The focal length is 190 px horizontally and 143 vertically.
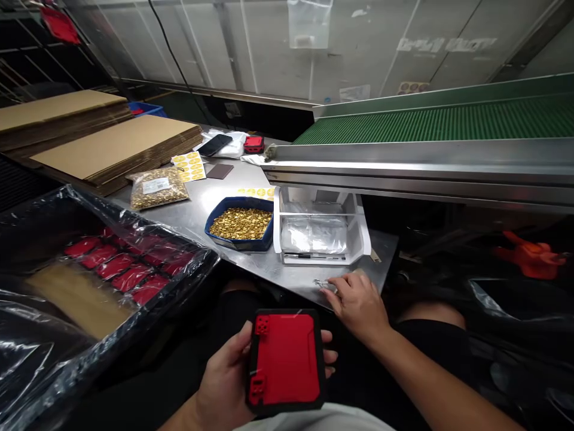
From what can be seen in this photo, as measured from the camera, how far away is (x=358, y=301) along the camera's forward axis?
12.08 inches

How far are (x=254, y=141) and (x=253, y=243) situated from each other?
0.595 m

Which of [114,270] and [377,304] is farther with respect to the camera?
[114,270]

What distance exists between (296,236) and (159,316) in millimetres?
344

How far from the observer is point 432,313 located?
15.78 inches

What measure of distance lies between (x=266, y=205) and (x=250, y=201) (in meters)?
0.046

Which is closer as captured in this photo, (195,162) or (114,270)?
(114,270)

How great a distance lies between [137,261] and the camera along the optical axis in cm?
56.0

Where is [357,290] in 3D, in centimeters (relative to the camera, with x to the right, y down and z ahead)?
(12.3, 17.3, 32.5)

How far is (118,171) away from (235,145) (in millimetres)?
425

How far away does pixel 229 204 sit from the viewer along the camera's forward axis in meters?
0.510

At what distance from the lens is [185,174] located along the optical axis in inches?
27.12

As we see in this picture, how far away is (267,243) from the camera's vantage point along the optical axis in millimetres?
436

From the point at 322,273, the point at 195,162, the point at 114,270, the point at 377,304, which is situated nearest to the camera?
the point at 377,304

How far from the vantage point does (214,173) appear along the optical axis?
0.694 metres

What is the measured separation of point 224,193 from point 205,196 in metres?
0.064

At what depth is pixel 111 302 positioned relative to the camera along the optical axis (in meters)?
0.483

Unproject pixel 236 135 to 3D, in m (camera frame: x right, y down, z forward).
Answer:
(-0.215, -0.451, 0.784)

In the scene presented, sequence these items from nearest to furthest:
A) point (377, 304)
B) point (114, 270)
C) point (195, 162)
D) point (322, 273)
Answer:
point (377, 304), point (322, 273), point (114, 270), point (195, 162)

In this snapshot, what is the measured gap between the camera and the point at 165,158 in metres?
0.729

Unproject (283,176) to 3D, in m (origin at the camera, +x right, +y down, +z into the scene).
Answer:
(-0.009, -0.126, 0.453)

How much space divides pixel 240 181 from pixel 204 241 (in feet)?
1.038

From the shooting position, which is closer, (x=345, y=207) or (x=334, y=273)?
(x=334, y=273)
